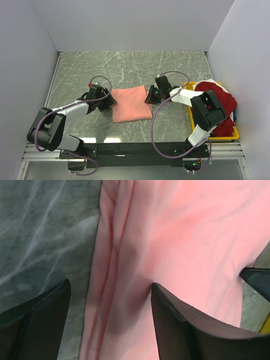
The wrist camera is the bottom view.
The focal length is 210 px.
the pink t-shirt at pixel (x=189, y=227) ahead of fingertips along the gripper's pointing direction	45 millimetres
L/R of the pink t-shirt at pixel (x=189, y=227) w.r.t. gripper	Right
